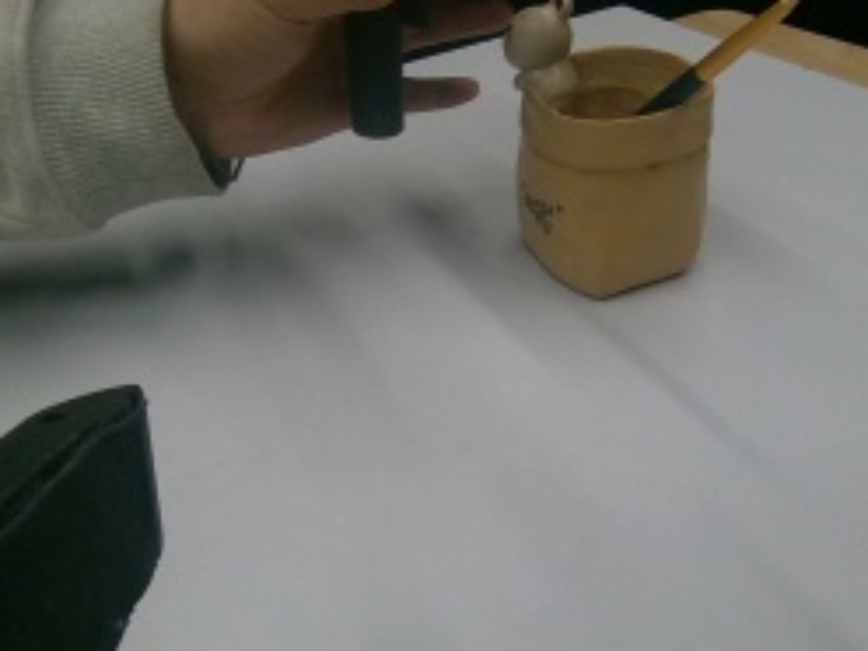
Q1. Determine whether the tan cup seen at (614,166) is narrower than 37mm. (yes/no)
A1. No.

